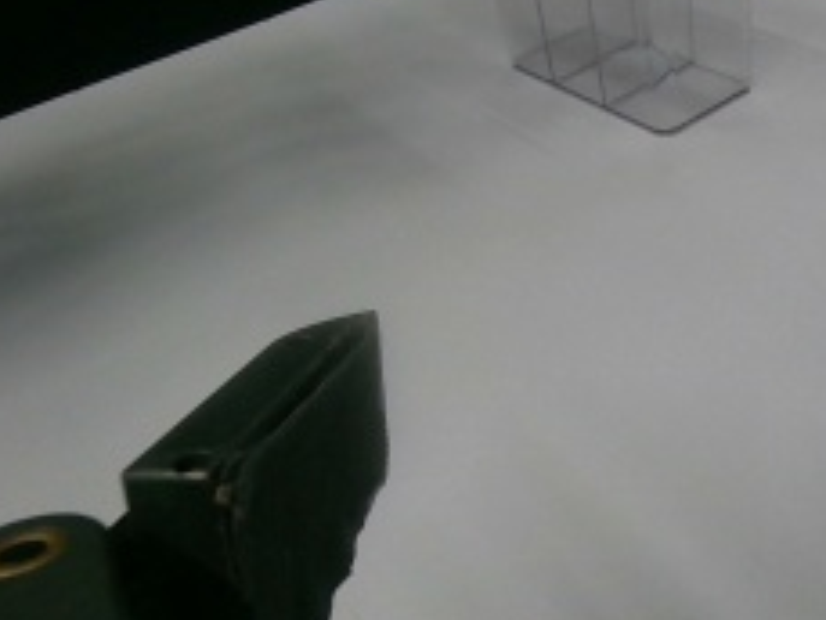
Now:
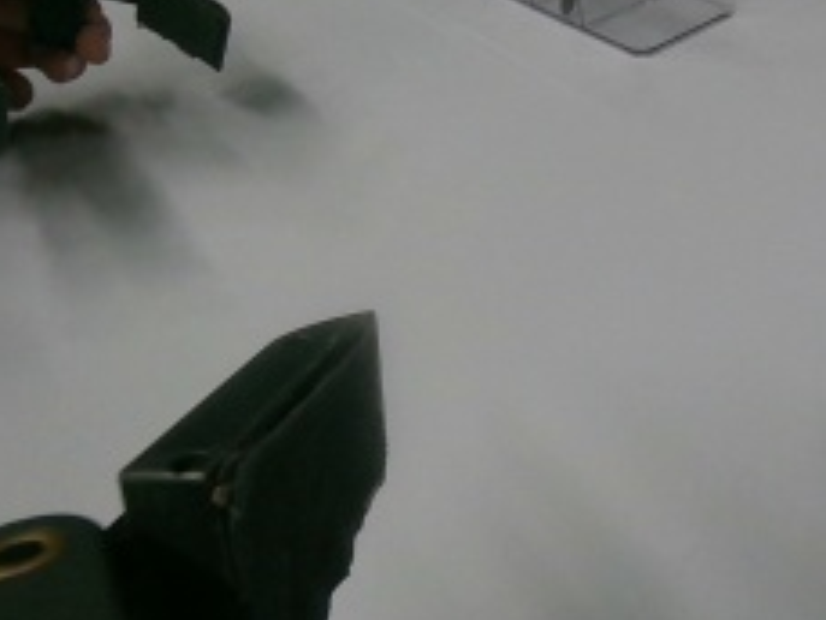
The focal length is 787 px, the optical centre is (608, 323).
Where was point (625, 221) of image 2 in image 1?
[661, 308]
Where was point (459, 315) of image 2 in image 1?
[506, 409]
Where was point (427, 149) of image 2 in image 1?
[460, 235]
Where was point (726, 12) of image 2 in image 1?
[744, 88]
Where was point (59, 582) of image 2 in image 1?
on the gripper
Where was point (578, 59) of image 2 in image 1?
[602, 138]
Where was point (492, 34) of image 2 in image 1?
[515, 113]
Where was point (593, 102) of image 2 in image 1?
[620, 183]
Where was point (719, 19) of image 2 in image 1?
[738, 96]
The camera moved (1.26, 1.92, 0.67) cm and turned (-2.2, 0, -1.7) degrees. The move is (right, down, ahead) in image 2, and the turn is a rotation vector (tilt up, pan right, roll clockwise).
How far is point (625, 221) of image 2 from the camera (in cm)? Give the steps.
Same point in image 1: (661, 308)
Lens distortion: small
Without the rotation = (661, 308) rotated by (2.2, 0, 1.7) degrees = (662, 279)
Shift in y = 279 − 221 = 58 px
Pixels from centre = 279 − 323 = -44 px
Depth = (focal length × move down − pixels from centre × move ahead) / shift = (787 × 1.92 − (-44) × 0.67) / 58 = (1511.04 − (-29.48)) / 58 = 1540.52 / 58 = 26.6 cm
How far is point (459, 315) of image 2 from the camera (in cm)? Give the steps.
Same point in image 1: (506, 409)
Lens distortion: small
Without the rotation = (506, 409) rotated by (2.2, 0, 1.7) degrees = (504, 375)
Shift in y = 375 − 315 = 60 px
Pixels from centre = 375 − 323 = 52 px
Depth = (focal length × move down − pixels from centre × move ahead) / shift = (787 × 1.92 − 52 × 0.67) / 60 = (1511.04 − 34.84) / 60 = 1476.2 / 60 = 24.6 cm
